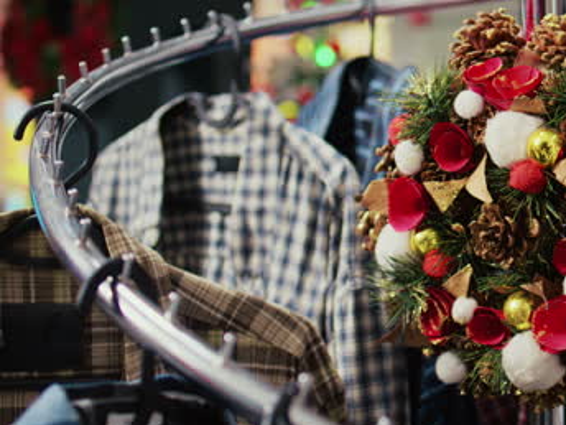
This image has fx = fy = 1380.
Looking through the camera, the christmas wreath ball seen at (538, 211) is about 102 cm away.
